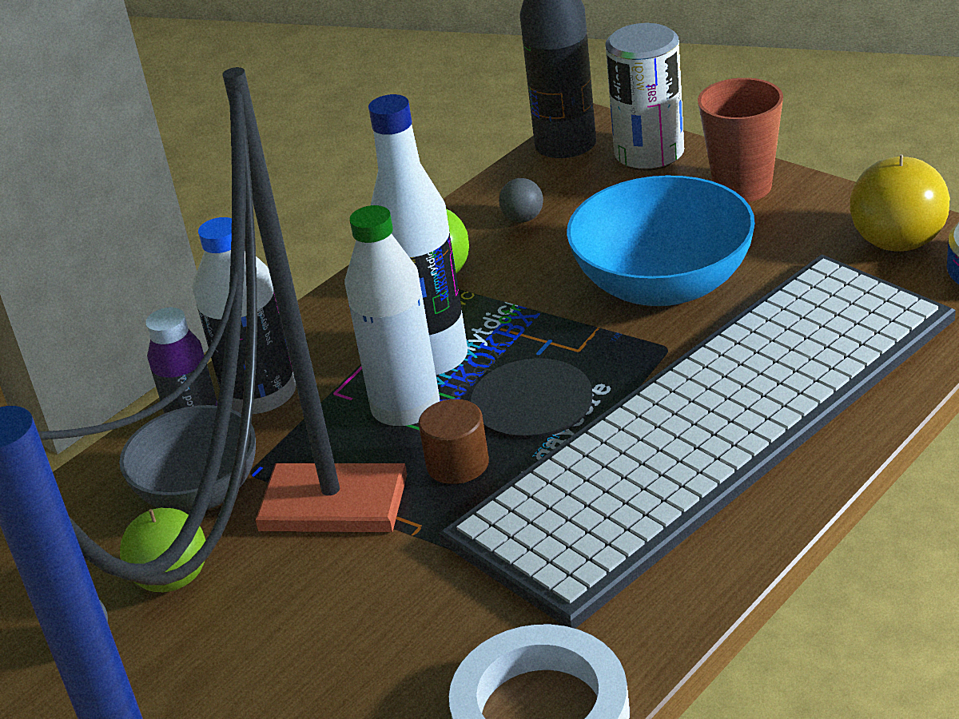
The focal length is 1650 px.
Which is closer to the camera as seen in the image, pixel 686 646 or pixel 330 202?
pixel 686 646

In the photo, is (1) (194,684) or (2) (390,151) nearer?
(1) (194,684)

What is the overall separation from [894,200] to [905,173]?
0.086ft

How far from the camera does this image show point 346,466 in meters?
1.230

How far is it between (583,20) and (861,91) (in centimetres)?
210.3

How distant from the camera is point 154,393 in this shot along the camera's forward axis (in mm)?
2929

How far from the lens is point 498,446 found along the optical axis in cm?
125.0

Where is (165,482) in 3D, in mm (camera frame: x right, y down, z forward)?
(-238, 94, 1256)

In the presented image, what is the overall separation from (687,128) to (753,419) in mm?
2300

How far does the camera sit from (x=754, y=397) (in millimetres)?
1234

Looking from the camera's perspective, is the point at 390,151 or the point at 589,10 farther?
the point at 589,10

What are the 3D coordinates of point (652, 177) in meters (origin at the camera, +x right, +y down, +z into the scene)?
(0.149, -0.156, 1.423)

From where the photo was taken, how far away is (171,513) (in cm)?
115.4

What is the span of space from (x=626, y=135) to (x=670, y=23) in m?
2.290

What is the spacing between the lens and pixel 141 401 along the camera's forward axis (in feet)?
9.562

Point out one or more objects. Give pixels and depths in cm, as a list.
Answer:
- cylinder (454, 441): 119.6 cm

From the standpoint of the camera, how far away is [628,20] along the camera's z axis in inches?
147.83

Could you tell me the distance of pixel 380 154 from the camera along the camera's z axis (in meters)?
1.229
